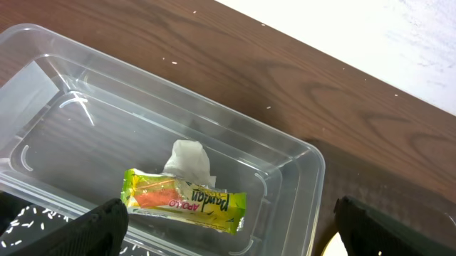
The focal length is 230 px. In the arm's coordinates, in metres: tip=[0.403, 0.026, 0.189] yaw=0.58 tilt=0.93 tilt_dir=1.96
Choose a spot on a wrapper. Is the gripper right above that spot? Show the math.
Wrapper: at (157, 195)
Spot straight below the gripper: (187, 228)
Error right in the picture ~ -0.037 m
Error up in the picture ~ 0.031 m
Picture right, in the arm's axes = (cos(yaw), sin(yaw)) = (cos(0.58), sin(0.58)) = (0.836, 0.548)
Picture up, in the arm's axes = (-sin(yaw), cos(yaw)) = (-0.548, 0.836)
Move = error right * picture right + error up * picture up = -0.037 * (0.836, 0.548) + 0.031 * (-0.548, 0.836) = (-0.048, 0.006) m
New position = tip + move = (0.403, 0.026) + (-0.048, 0.006) = (0.355, 0.032) m
Length of the move = sqrt((-0.048)**2 + 0.006**2) = 0.048 m
Lined up (within 0.02 m)? 0.048 >= 0.02, so no
